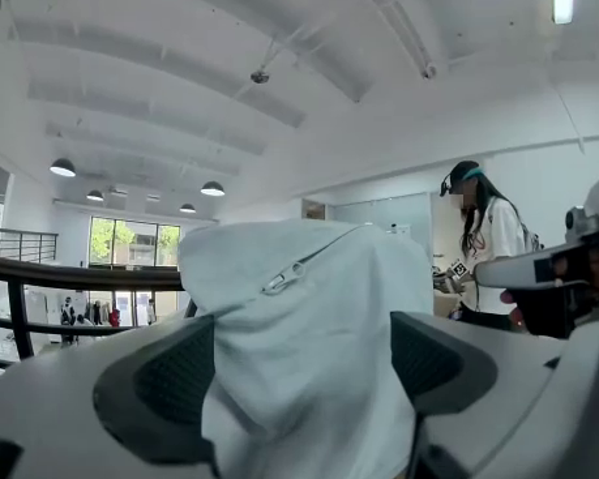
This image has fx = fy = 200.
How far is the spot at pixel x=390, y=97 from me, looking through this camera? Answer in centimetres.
240.3 centimetres
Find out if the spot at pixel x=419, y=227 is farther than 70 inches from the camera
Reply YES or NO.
YES
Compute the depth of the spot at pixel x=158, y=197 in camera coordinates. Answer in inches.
246.1 inches
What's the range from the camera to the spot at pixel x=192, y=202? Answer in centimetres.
707.0 centimetres
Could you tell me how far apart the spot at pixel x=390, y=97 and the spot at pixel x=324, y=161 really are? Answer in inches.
63.1 inches
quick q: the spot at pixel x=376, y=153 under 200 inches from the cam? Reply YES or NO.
YES
